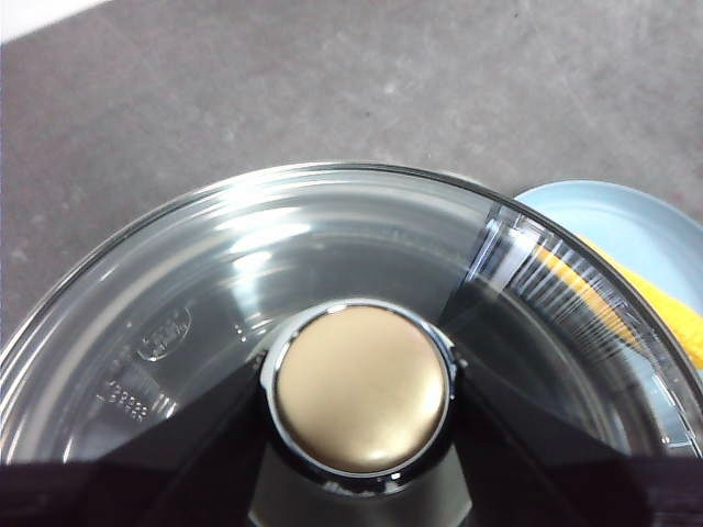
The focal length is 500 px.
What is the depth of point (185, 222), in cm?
18.1
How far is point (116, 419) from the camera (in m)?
0.171
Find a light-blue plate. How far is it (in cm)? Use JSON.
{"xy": [650, 236], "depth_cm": 38.8}
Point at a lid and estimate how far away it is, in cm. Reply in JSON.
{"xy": [189, 293], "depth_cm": 18.3}
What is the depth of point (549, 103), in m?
0.468
